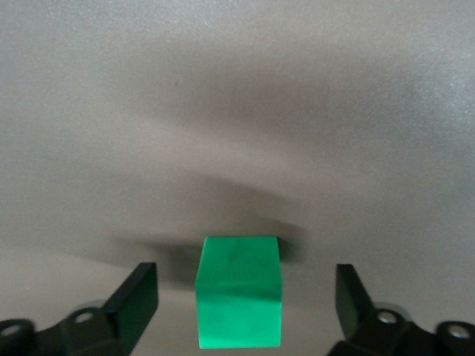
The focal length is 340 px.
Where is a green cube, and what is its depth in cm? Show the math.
Location: (239, 287)
Edge pixels: (237, 237), (240, 347)
Size in pixels = sqrt((240 - 237)^2 + (347 - 237)^2) = 110 px
Actual size: about 4.6 cm
Depth = focal length * actual size / size in pixels = 340 * 4.6 / 110 = 14.2 cm
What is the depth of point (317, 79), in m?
0.138
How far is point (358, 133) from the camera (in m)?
0.146
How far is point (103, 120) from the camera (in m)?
0.142
